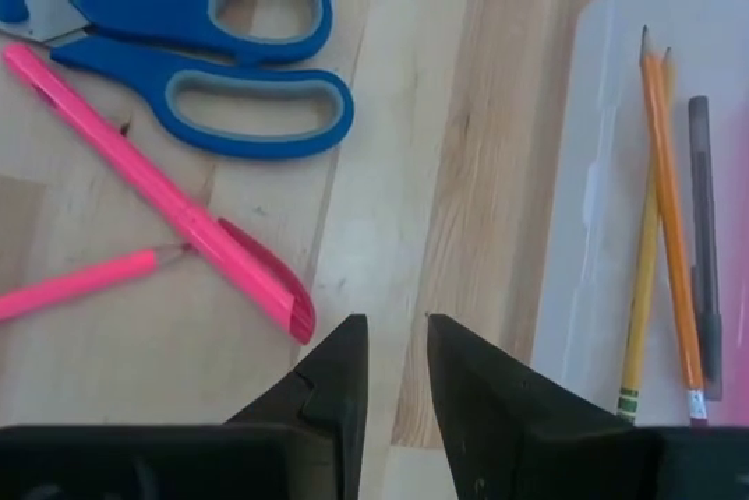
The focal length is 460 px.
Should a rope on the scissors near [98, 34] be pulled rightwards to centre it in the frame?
yes

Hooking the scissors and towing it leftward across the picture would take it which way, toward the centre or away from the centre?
away from the centre

